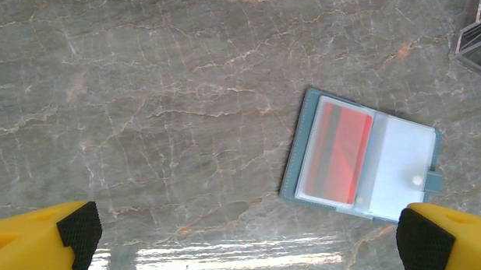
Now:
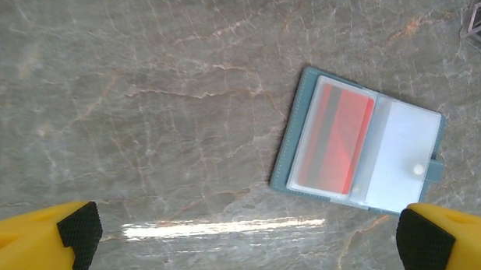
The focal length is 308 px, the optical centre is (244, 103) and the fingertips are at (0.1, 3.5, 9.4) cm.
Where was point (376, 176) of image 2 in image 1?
[377, 187]
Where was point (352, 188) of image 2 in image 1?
[356, 198]
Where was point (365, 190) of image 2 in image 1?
[368, 200]
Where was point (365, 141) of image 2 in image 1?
[365, 154]
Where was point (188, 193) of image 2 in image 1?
[206, 201]
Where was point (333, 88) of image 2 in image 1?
[333, 106]
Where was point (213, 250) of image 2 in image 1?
[229, 256]
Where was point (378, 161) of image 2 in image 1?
[379, 172]
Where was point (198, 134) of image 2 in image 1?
[215, 148]
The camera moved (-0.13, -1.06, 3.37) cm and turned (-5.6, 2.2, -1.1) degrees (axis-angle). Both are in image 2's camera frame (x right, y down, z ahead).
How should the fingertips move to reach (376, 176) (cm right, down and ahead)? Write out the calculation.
Same point in image 1: (377, 187)
Lens distortion: small
With the camera's turn undone = (377, 187) rotated by (5.6, -2.2, 1.1) degrees = (359, 157)
Disparity in y = 157 - 176 = -19 px
Pixels from centre = 157 - 103 = 54 px
Depth = (focal length × move down - pixels from centre × move ahead) / disparity = (308 × (-1.06) - 54 × 3.37) / (-19) = (-326.48 - 181.98) / (-19) = -508.46 / (-19) = 26.8 cm
Right of the camera = (x - centre x) × depth / focal length = (376 - 244) × 26.8 / 308 = 11.5 cm
Down from the camera = (y - centre y) × depth / focal length = (176 - 103) × 26.8 / 308 = 6.4 cm
From the fingertips = (right, down, depth) - fingertips = (11.5, 6.4, 26.8) - (0.1, 3.5, 9.4) = (11.4, 2.9, 17.4) cm
Would the fingertips close on that exact spot? no
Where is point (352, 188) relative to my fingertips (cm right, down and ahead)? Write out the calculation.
Same point in image 1: (356, 198)
Lens distortion: small
With the camera's turn undone = (356, 198) rotated by (5.6, -2.2, 1.1) degrees = (339, 167)
Disparity in y = 167 - 188 = -21 px
Pixels from centre = 167 - 103 = 64 px
Depth = (focal length × move down - pixels from centre × move ahead) / disparity = (308 × (-1.06) - 64 × 3.37) / (-21) = (-326.48 - 215.68) / (-21) = -542.16 / (-21) = 25.8 cm
Right of the camera = (x - centre x) × depth / focal length = (352 - 244) × 25.8 / 308 = 9.0 cm
Down from the camera = (y - centre y) × depth / focal length = (188 - 103) × 25.8 / 308 = 7.1 cm
From the fingertips = (right, down, depth) - fingertips = (9.0, 7.1, 25.8) - (0.1, 3.5, 9.4) = (8.9, 3.6, 16.4) cm
Would the fingertips close on that exact spot? no
